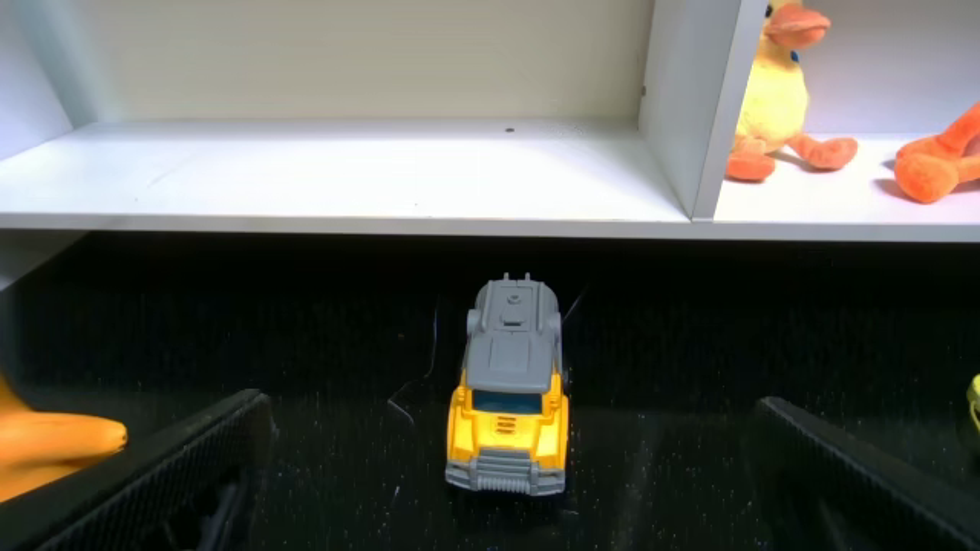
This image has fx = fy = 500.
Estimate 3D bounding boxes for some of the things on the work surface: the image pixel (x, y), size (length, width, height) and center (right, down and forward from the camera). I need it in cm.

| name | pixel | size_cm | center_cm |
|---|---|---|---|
| yellow toy truck | [507, 430] | [9.8, 5.5, 7.2] | [0.9, 6.3, 26.1] |

